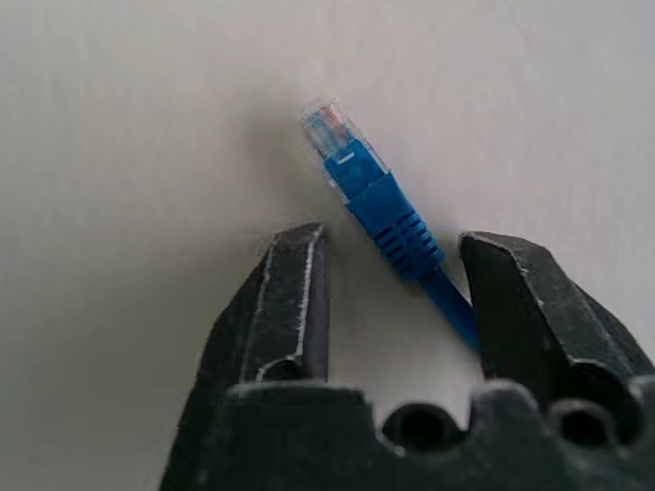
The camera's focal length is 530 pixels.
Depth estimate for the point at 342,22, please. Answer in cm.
11.2 centimetres
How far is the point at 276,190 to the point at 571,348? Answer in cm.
6.6 centimetres
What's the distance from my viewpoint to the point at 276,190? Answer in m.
0.111 metres
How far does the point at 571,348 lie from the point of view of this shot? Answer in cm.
6.5 centimetres
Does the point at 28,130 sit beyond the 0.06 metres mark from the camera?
yes
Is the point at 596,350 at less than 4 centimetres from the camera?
no
